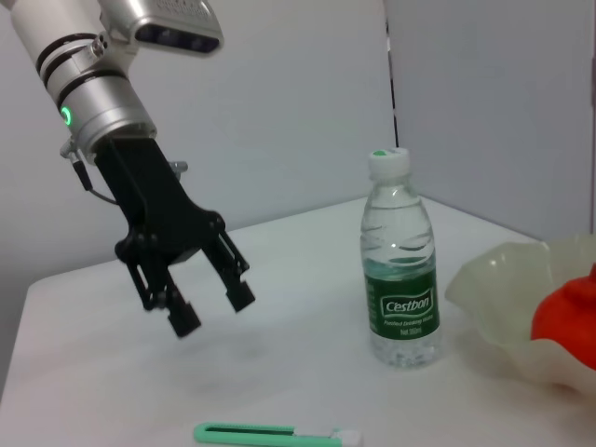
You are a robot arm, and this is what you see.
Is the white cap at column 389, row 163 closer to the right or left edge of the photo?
right
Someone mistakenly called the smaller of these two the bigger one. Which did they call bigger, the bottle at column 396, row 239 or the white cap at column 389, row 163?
the white cap
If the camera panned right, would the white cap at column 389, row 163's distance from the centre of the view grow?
no
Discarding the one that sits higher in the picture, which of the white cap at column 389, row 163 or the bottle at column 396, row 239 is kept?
the bottle
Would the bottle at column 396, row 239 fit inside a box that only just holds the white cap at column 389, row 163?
no
